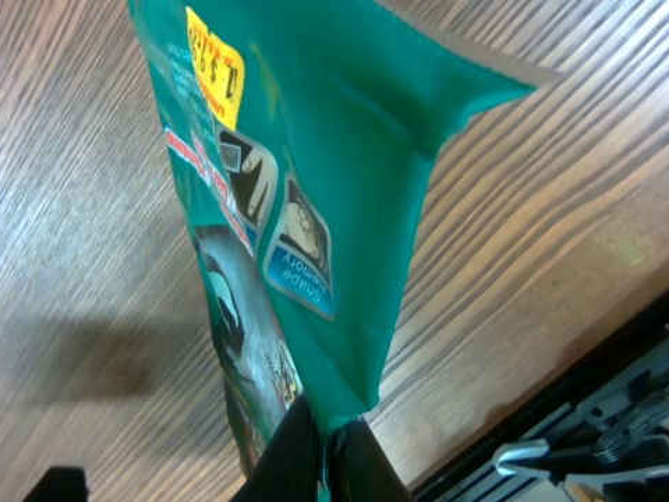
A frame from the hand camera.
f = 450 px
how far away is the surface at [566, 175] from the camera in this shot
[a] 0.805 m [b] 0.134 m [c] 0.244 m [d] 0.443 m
c
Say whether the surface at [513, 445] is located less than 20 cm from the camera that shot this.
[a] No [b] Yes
a
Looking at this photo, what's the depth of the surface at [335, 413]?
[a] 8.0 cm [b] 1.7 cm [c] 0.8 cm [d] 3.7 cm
a
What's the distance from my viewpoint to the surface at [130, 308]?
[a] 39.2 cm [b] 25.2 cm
b
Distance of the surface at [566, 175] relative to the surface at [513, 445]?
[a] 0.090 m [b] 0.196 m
b
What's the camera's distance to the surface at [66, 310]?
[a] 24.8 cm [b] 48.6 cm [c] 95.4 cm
a
